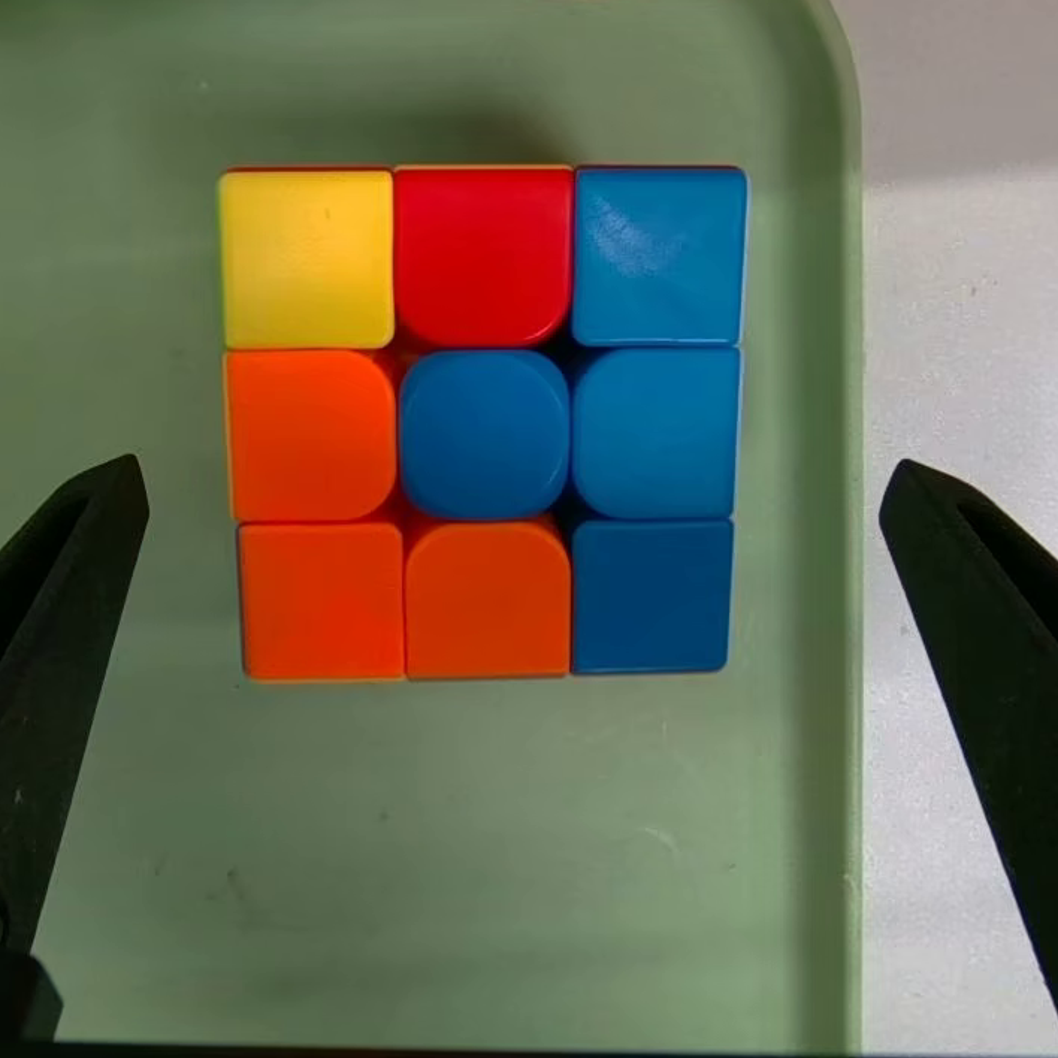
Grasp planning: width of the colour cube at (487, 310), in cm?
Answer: I'd put it at 5.5 cm.
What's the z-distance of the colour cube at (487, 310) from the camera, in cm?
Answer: Somewhere near 10.2 cm.
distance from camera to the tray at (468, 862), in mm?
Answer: The tray at (468, 862) sits about 175 mm away.
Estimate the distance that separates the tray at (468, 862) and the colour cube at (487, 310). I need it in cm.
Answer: It comes to 11.1 cm.
